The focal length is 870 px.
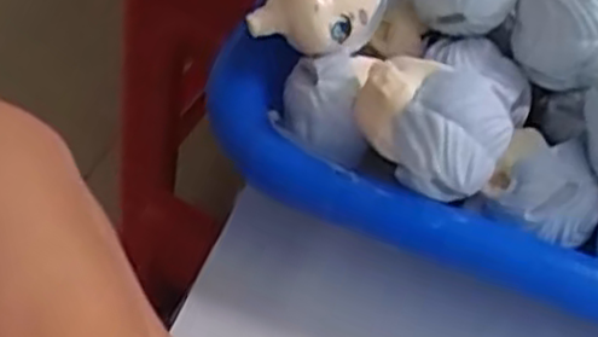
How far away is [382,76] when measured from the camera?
0.152m

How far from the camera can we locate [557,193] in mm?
159

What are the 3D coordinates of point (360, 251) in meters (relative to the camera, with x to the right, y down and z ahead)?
(0.011, 0.015, 0.160)

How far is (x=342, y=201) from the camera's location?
6.24 inches

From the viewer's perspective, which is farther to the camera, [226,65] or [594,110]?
[226,65]

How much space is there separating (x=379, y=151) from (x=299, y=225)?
0.81 inches

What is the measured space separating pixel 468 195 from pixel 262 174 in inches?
1.49

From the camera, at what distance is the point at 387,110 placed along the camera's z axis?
6.16 inches

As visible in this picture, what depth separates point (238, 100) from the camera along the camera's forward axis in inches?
6.81

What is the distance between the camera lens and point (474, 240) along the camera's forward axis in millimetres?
155

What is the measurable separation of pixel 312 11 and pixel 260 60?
18 mm

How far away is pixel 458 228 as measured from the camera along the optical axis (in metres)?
0.155

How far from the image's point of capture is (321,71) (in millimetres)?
169

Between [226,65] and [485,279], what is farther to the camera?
[226,65]

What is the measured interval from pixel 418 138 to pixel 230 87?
0.042 metres

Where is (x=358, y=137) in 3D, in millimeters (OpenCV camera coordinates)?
(11, -6, 166)

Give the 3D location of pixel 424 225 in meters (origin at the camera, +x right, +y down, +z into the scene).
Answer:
(0.022, 0.010, 0.156)

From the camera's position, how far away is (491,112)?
0.153 metres

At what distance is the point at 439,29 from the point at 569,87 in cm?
2.9
